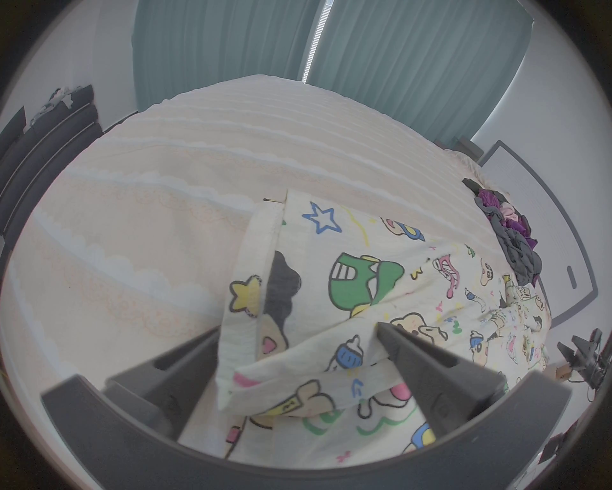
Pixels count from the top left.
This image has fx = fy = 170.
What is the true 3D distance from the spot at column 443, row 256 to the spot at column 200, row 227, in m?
0.209
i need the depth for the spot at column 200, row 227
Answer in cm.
9.8
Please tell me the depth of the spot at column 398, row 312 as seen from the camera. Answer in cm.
9.3
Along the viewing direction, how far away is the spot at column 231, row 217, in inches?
4.3
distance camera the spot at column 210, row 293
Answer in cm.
7.9
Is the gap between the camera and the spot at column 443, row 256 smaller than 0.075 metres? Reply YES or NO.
NO
